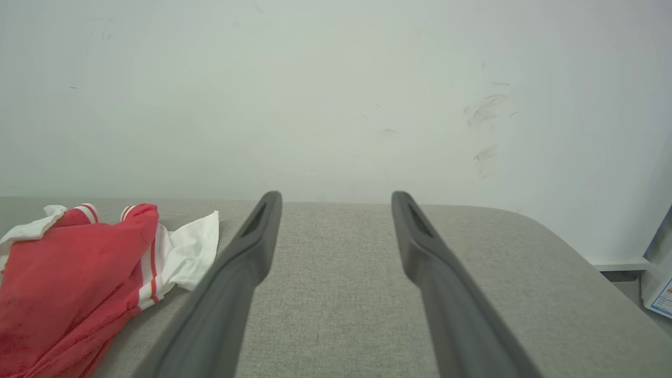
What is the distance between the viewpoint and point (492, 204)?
25.32 inches

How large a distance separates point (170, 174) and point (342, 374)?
58.9 centimetres

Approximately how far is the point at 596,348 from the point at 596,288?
3.53 inches

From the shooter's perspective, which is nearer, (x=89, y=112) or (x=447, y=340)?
(x=447, y=340)

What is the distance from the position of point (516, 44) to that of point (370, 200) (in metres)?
0.417

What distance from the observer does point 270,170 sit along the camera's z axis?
0.612 meters

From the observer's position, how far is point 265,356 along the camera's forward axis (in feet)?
0.680

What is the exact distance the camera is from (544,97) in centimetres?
54.1

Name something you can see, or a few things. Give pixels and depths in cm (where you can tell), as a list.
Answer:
- white wall (312, 67): 52.1 cm
- garment (73, 278)

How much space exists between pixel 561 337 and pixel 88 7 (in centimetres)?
83.9

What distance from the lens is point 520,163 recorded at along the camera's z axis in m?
0.601

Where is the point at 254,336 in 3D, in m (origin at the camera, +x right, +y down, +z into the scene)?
(-0.065, 0.118, 0.221)

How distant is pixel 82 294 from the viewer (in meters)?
0.198

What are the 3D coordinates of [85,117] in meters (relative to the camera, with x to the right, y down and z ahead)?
(-0.533, -0.152, 0.565)

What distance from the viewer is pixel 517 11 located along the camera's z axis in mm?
478

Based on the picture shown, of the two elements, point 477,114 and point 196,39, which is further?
point 477,114

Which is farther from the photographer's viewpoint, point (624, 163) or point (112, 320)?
point (624, 163)

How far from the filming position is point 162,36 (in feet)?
1.637
